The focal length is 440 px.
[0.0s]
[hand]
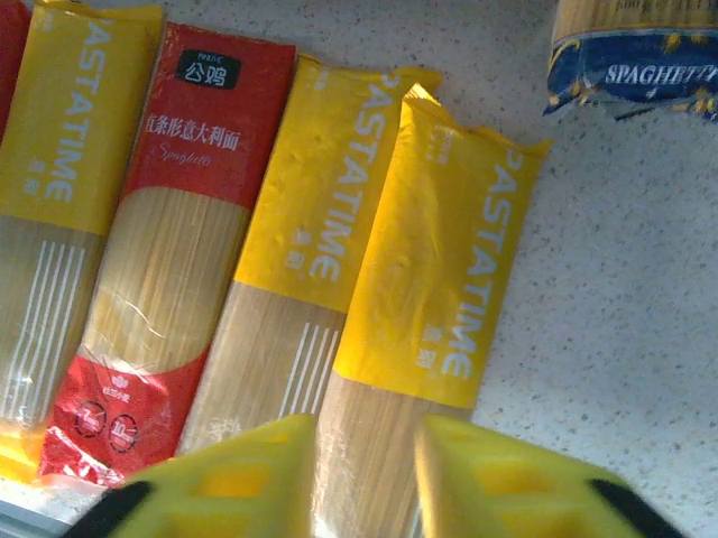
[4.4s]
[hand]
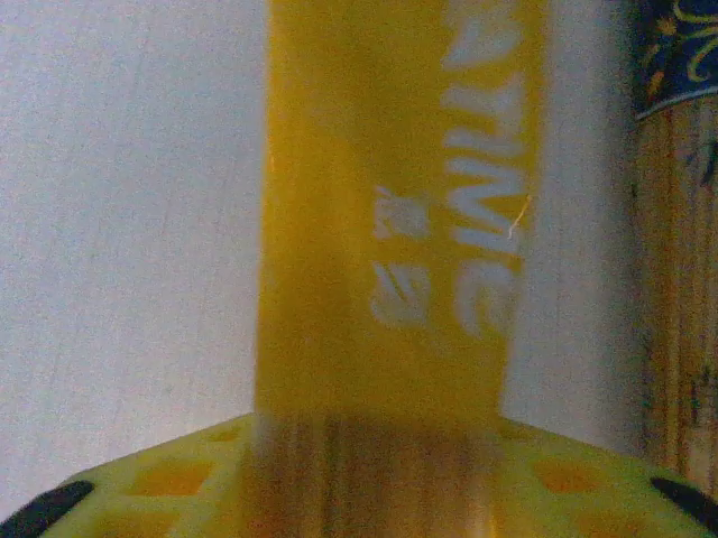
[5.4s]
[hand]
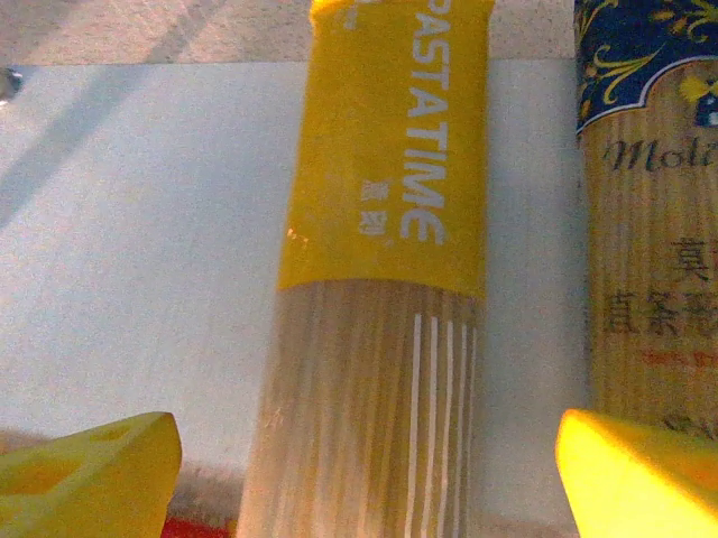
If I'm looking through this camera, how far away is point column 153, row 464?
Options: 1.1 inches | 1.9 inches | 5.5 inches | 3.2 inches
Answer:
3.2 inches
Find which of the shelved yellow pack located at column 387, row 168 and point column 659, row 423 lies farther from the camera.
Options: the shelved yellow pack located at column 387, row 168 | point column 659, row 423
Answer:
the shelved yellow pack located at column 387, row 168
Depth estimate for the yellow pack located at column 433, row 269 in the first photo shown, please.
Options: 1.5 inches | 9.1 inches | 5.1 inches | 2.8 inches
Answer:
9.1 inches
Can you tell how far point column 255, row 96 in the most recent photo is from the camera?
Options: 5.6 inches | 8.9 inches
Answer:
8.9 inches
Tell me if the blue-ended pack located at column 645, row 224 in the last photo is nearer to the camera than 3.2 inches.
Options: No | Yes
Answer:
No
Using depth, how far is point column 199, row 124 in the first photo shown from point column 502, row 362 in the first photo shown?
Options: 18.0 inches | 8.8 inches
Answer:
8.8 inches
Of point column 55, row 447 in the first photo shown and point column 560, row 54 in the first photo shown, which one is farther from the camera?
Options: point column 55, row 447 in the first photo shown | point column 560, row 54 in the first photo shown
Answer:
point column 55, row 447 in the first photo shown
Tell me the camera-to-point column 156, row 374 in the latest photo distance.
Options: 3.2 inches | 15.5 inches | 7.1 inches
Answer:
7.1 inches
